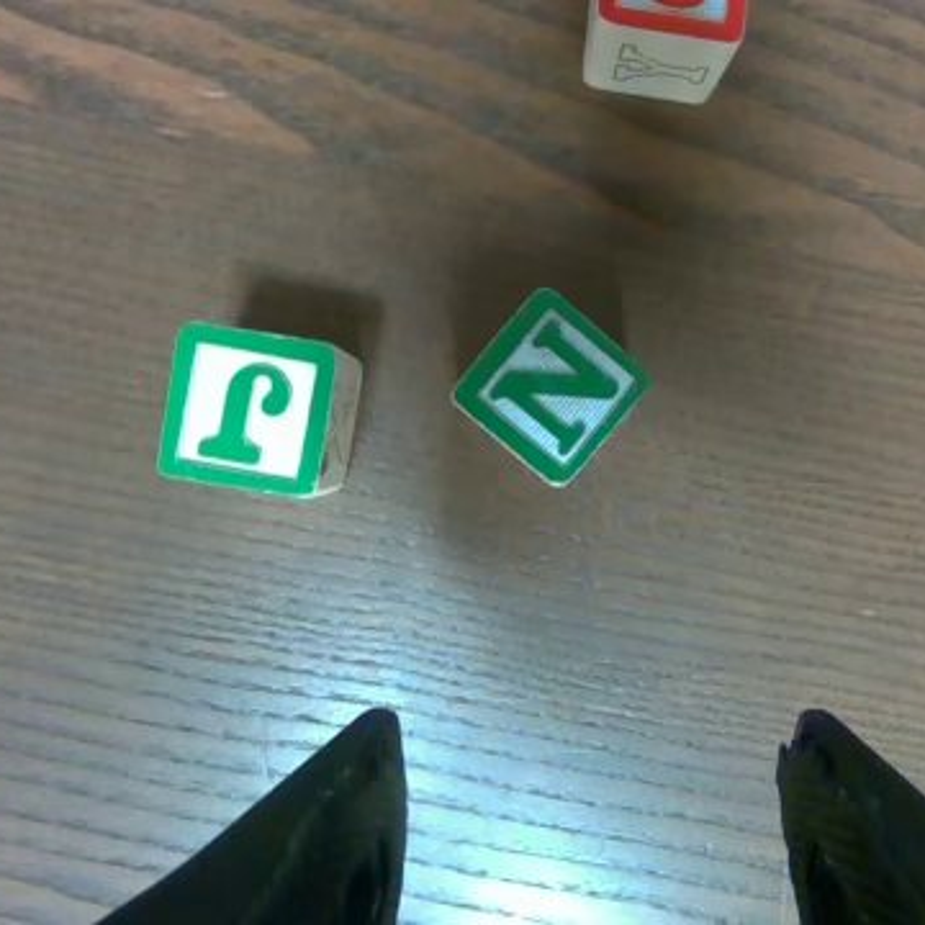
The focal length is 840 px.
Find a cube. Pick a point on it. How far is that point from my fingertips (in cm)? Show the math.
Where the fingertips would meet: at (579, 759), depth: about 9.5 cm
Cube: at (664, 42), depth: about 16.8 cm
Forward = object depth - fingertip depth = 16.8 - 9.5 = 7.3 cm
Right of the fingertips: about 1.6 cm
Down from the fingertips: about -11.9 cm
Total distance = sqrt(forward^2 + right^2 + down^2) = sqrt(7.3^2 + 1.6^2 + (-11.9)^2) = 14.1 cm
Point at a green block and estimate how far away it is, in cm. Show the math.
Location: (556, 384)
Opposite edges: (496, 340), (610, 436)
Apparent span = sqrt((610 - 496)^2 + (436 - 340)^2) = 149 px
Real span: about 2.9 cm
Distance from the camera = focal length * real span / apparent span = 840 * 2.9 / 149 = 16.3 cm
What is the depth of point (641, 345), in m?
0.196
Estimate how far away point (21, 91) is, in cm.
18.1
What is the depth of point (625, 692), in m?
0.197
